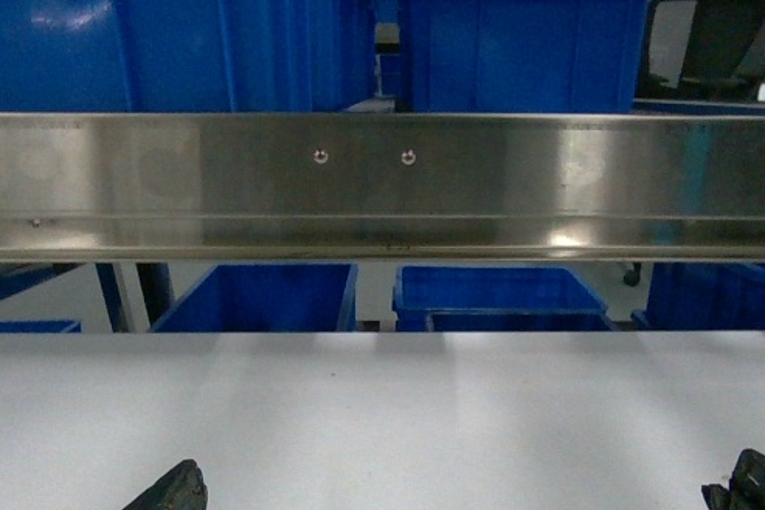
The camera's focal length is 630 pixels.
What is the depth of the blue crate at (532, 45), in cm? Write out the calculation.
Physical size ≈ 31.7 cm
Opposite edges: (402, 45), (641, 45)
Size in the image = 641 - 402 = 239 px
Depth = focal length × physical size / size in the image = 630 × 31.7 / 239 = 83.6 cm
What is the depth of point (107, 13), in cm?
37.9
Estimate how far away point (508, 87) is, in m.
0.868
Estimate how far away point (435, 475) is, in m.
0.380
